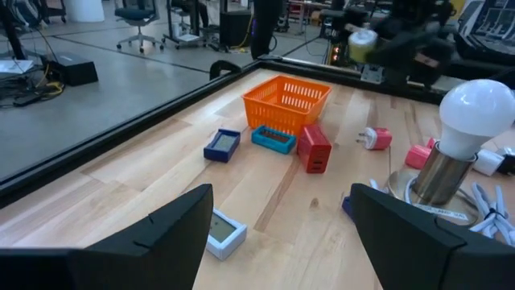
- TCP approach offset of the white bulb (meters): 0.137
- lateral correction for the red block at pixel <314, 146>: right
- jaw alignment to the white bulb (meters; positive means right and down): [0.187, -0.013]
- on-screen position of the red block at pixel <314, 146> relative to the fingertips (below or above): above
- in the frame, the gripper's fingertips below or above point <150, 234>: above
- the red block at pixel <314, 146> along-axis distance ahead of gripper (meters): 0.213
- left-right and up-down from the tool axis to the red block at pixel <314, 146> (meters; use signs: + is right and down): [0.057, 0.055]
